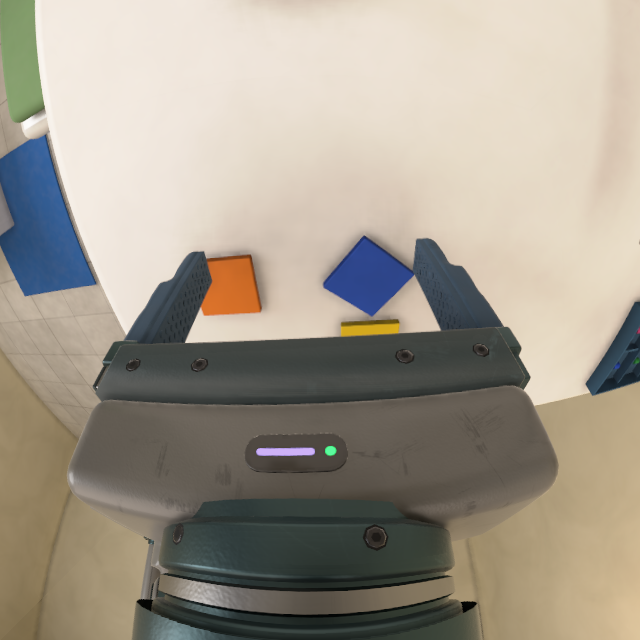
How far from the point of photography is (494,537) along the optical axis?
4.606 ft

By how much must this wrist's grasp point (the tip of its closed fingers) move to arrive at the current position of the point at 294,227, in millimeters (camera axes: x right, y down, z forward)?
(-10, -24, 22)

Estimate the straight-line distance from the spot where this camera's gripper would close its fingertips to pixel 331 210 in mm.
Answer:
38

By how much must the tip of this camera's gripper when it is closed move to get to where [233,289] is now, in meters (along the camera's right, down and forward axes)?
(-0.053, 0.012, 0.043)

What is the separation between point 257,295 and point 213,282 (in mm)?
31

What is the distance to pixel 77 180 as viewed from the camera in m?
0.150

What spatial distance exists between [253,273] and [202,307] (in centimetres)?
4.9

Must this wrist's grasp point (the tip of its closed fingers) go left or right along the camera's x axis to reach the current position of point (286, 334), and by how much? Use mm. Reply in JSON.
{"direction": "left", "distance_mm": 20}

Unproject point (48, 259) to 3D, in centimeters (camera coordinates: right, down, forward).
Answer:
(-133.8, -29.8, 110.7)

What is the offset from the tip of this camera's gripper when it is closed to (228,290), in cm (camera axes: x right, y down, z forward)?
(-5.7, 1.2, 4.4)

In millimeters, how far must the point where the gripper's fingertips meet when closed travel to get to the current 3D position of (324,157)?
58

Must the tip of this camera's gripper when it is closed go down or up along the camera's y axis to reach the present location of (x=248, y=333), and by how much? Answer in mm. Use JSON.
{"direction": "down", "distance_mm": 43}

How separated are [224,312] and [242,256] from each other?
4.7 cm

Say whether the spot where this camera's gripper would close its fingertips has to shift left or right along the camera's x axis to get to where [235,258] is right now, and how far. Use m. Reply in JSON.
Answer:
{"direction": "left", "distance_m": 0.048}

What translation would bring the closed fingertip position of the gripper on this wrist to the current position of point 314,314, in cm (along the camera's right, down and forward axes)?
(0.1, 2.8, 6.5)

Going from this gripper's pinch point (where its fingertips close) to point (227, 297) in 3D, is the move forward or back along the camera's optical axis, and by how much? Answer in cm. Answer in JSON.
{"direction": "forward", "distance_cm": 4.7}

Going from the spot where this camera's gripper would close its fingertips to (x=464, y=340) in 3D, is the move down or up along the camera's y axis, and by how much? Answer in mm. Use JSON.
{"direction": "down", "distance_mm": 38}

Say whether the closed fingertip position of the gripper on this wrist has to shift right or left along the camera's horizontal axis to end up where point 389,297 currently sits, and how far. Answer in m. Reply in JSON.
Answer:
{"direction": "right", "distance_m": 0.053}

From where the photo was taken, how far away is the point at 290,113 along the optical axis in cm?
14.0

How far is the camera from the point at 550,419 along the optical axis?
1091 mm
